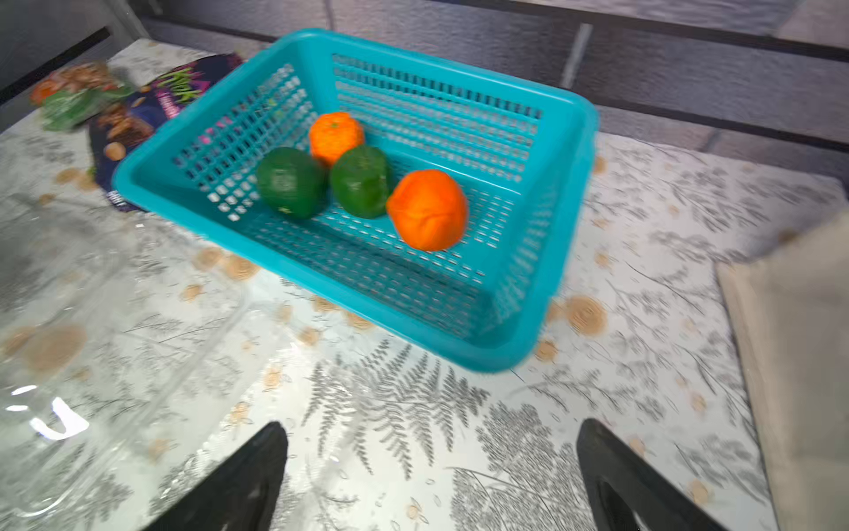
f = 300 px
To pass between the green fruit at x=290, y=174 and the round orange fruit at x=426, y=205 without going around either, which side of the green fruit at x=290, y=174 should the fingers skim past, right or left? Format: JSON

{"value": "right"}

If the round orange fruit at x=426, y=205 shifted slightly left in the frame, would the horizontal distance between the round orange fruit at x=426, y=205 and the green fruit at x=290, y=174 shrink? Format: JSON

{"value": "yes"}

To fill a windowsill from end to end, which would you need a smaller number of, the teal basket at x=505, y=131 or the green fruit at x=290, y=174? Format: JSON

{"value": "the teal basket"}

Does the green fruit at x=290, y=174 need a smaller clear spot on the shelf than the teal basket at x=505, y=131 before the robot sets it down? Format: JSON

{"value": "yes"}

